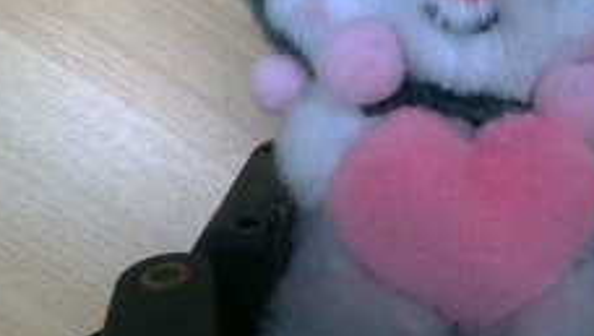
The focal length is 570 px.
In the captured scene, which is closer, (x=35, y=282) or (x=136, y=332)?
(x=136, y=332)

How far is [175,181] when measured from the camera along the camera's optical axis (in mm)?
140

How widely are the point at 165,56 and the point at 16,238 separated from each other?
0.191ft

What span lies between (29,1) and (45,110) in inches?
1.02

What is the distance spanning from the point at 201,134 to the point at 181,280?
69mm

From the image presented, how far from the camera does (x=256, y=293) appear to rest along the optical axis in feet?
0.248

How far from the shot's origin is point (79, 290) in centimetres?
14.8

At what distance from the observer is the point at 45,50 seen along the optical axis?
0.471 feet

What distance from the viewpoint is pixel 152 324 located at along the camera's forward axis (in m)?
0.064

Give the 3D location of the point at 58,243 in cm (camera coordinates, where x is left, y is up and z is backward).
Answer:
(5.7, -1.8, -14.8)

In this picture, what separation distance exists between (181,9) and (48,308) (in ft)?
0.262

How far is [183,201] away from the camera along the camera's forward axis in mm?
140

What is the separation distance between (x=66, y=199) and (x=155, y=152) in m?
0.025

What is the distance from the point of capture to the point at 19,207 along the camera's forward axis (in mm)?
149

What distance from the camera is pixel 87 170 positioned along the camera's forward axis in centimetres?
14.4

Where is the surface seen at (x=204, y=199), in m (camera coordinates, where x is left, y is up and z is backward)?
(0.021, -0.007, -0.139)

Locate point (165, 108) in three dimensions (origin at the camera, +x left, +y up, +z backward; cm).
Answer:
(3.0, 1.4, -13.9)

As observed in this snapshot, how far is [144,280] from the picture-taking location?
0.240ft

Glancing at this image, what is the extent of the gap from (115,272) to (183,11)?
6.5 cm
